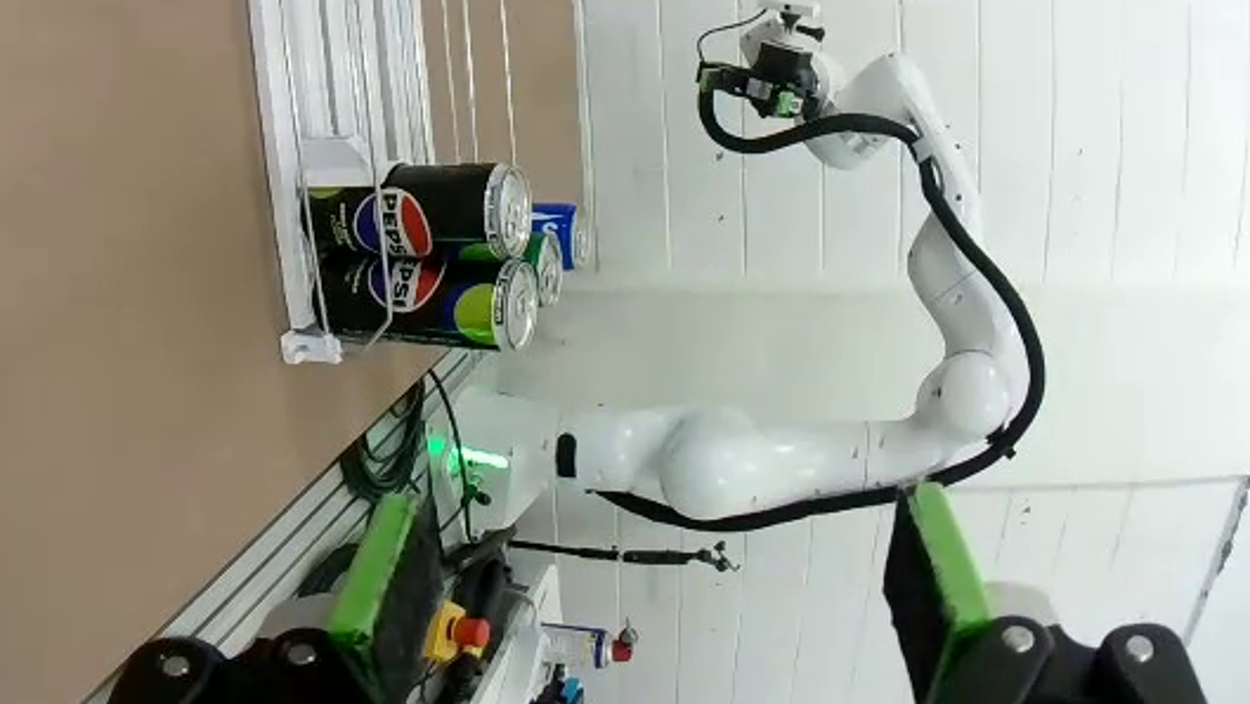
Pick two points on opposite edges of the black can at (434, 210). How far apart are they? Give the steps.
True size ~ 13.5 cm
Edge pixels: (310, 210), (530, 210)
Size in pixels = 530 - 310 = 220 px
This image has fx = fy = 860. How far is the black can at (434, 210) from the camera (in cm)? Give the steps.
Distance = focal length * true size / size in pixels = 860 * 13.5 / 220 = 52.8 cm
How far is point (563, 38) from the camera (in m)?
1.071
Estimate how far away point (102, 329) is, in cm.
37.9
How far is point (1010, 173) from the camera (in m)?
1.858
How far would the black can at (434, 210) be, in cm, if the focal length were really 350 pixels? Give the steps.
Distance = focal length * true size / size in pixels = 350 * 13.5 / 220 = 21.5 cm
